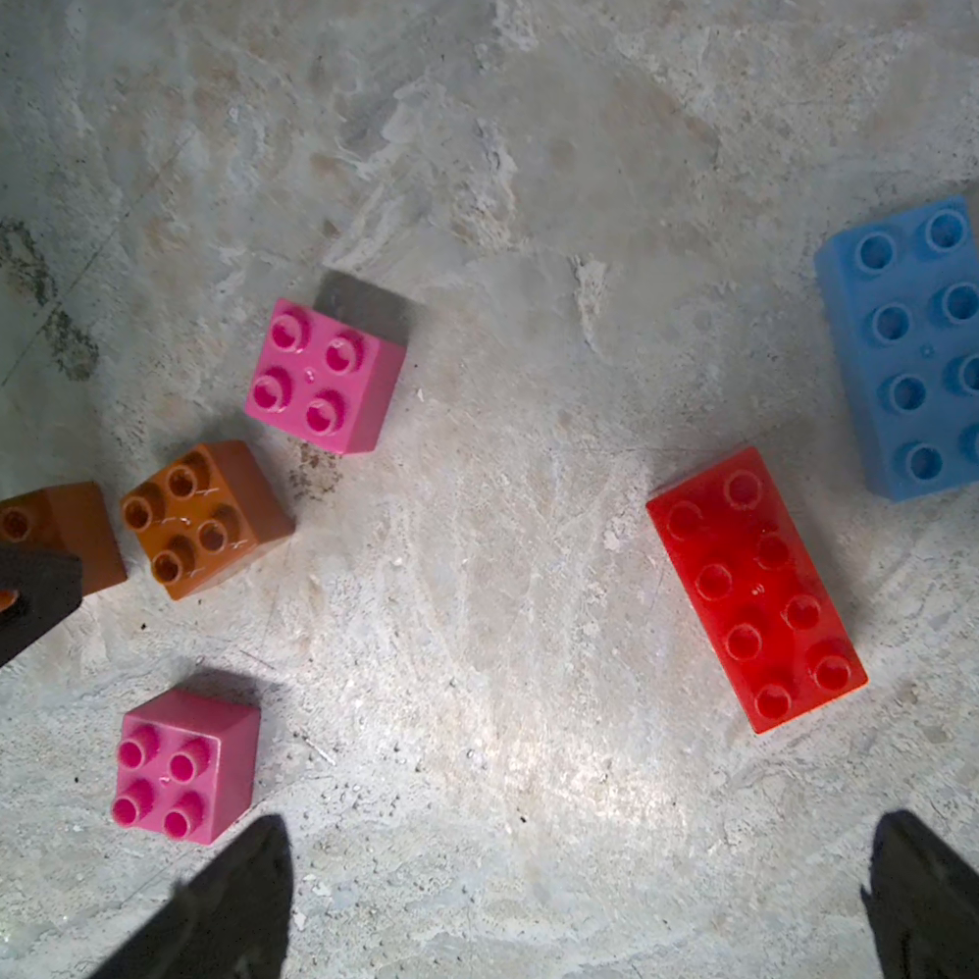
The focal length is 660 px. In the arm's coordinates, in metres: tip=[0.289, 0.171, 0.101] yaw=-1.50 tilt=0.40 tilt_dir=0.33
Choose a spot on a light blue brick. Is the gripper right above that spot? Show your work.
Light blue brick: pixel (902, 276)
Spot straight below the gripper: (610, 632)
Offset right in the picture ≈ 0.068 m
Offset up in the picture ≈ 0.089 m
Picture right, in the arm's axes = (cos(yaw), sin(yaw)) = (cos(-1.50), sin(-1.50)) = (0.071, -0.997)
Picture up, in the arm's axes = (-sin(yaw), cos(yaw)) = (0.997, 0.071)
Move = offset right × picture right + offset up × picture up = 0.068 × (0.071, -0.997) + 0.089 × (0.997, 0.071) = (0.094, -0.061) m
New position = tip + move = (0.289, 0.171) + (0.094, -0.061) = (0.383, 0.110) m
Length of the move = √(0.094² + (-0.061)²) = 0.112 m
Lined up (within 0.02 m)? 0.112 ≥ 0.02, so no
